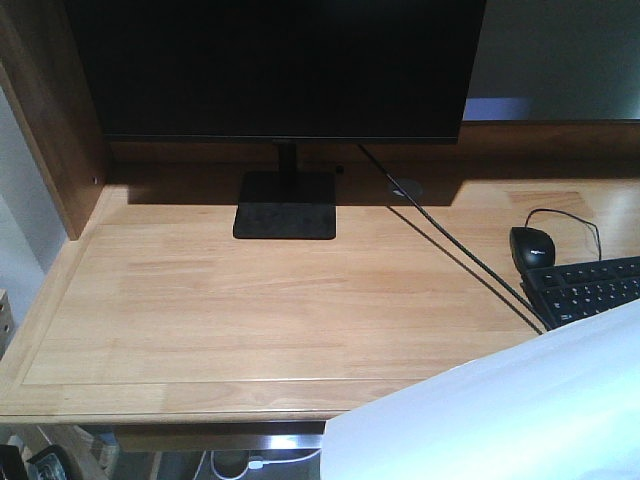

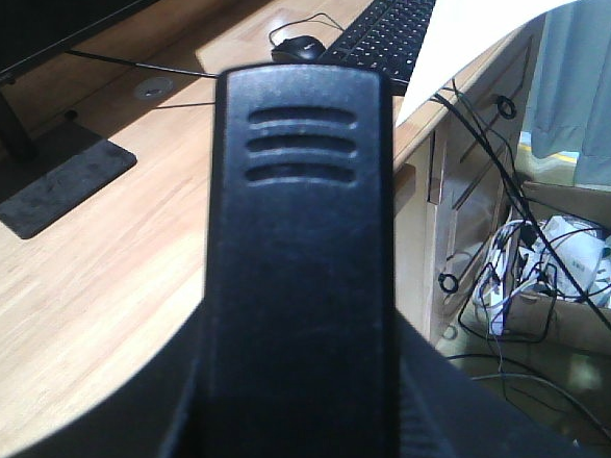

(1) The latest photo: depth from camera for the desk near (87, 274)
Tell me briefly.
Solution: I'd say 549 millimetres.
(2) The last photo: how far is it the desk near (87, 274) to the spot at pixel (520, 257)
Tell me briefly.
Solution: Best guess: 1039 millimetres.
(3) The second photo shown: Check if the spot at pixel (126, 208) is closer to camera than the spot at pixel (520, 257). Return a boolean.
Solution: True
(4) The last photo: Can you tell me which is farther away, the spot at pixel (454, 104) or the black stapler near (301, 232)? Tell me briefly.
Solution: The farther one is the spot at pixel (454, 104).
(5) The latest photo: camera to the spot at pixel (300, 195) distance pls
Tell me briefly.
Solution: The camera is 91 millimetres from the spot at pixel (300, 195).
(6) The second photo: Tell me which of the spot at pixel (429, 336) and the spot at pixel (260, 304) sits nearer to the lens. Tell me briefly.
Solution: The spot at pixel (260, 304).
